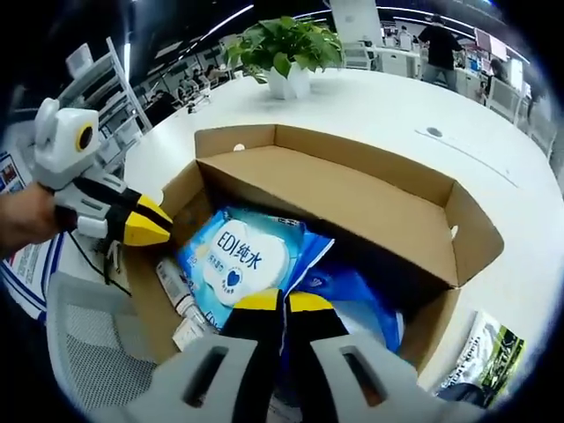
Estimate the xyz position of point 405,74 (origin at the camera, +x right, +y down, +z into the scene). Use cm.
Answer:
(182.0, -198.0, 173.2)

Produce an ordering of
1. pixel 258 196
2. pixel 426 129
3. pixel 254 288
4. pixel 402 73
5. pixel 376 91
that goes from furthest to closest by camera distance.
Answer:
pixel 402 73
pixel 376 91
pixel 426 129
pixel 258 196
pixel 254 288

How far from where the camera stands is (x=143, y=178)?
1.606ft

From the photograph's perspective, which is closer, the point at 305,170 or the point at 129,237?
the point at 129,237

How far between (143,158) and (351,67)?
10.690 ft

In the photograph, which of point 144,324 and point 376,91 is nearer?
point 144,324

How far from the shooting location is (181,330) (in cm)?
10.9

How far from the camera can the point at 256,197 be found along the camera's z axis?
0.17 meters

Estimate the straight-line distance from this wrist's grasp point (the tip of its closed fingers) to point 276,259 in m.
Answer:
0.02

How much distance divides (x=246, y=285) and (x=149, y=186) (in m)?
0.48

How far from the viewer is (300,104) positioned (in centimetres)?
49.0

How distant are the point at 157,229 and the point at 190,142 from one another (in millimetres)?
488

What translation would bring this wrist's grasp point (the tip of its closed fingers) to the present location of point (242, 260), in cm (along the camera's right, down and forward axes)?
(-4.3, -1.3, 1.6)

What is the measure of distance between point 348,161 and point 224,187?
169 mm

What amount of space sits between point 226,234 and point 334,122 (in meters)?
0.34

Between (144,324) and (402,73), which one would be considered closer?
(144,324)

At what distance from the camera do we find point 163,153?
56.5 centimetres

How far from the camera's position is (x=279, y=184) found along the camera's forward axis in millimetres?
164

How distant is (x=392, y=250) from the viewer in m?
0.09

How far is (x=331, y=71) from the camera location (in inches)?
29.75

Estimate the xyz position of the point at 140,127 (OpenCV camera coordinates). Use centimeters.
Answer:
(-165.0, -94.3, 153.3)

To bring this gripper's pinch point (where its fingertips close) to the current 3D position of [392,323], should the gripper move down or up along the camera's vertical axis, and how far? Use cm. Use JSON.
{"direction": "down", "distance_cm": 2.5}

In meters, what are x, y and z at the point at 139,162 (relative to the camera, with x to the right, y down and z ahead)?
(-0.640, -0.205, 0.632)

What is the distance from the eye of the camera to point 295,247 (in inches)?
5.31

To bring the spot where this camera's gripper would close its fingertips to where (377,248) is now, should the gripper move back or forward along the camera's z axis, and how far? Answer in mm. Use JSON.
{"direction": "back", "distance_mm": 28}

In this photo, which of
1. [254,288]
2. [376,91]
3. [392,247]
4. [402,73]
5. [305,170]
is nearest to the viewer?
[392,247]

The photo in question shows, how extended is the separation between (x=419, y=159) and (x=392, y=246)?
0.794 ft
